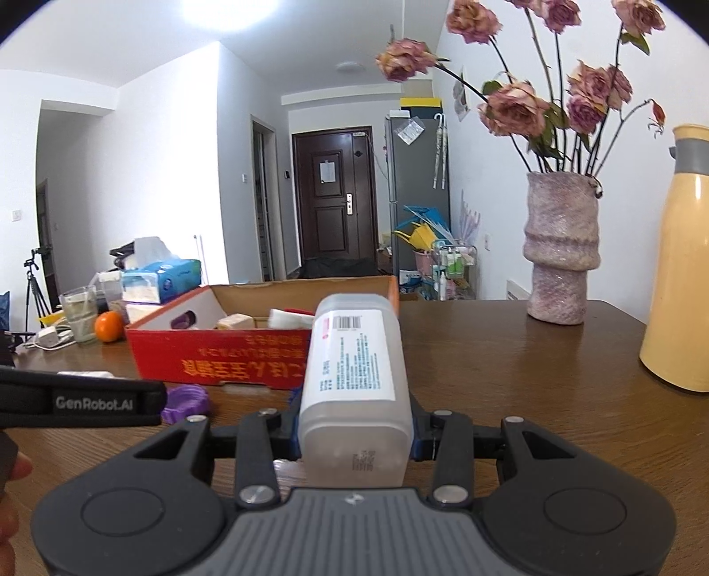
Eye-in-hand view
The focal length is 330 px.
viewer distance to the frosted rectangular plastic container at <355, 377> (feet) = 0.3
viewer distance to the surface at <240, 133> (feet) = 9.2
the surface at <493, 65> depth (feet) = 3.7
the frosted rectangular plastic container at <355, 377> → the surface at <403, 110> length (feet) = 10.8
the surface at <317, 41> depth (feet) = 7.8
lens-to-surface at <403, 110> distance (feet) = 8.7
